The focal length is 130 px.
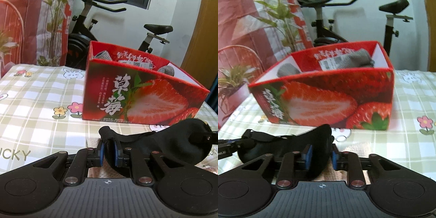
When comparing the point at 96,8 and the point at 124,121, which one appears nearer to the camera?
the point at 124,121

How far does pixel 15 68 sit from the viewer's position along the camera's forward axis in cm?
38.1

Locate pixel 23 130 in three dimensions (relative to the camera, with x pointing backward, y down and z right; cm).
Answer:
(-19.6, 4.0, -16.4)

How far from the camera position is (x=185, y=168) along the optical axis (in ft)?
0.202

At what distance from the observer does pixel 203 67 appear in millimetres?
648

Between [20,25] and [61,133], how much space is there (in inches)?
20.03

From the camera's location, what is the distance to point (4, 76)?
33.1 centimetres

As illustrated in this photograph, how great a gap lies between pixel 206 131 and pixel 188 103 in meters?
0.108

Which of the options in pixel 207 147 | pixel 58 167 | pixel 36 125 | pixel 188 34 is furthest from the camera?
pixel 188 34

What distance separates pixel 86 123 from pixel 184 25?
44.09 inches

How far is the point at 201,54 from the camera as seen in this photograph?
603 millimetres

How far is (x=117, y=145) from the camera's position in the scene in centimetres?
11.8

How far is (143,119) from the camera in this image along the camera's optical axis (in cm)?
27.7

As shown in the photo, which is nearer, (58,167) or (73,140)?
(58,167)

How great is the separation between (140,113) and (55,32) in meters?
0.759

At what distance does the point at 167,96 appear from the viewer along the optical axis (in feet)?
0.790

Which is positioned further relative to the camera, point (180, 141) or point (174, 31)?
point (174, 31)

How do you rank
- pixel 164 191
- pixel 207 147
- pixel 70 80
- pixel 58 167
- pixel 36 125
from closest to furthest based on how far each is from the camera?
1. pixel 164 191
2. pixel 58 167
3. pixel 207 147
4. pixel 36 125
5. pixel 70 80

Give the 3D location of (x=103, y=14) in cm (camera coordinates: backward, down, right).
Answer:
(-101.4, -97.0, -5.4)

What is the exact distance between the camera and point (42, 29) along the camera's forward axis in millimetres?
508

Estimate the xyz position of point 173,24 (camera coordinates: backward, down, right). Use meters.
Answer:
(-0.928, -0.861, 0.645)

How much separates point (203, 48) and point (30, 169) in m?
0.952

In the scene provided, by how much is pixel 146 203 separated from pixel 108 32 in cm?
136.5
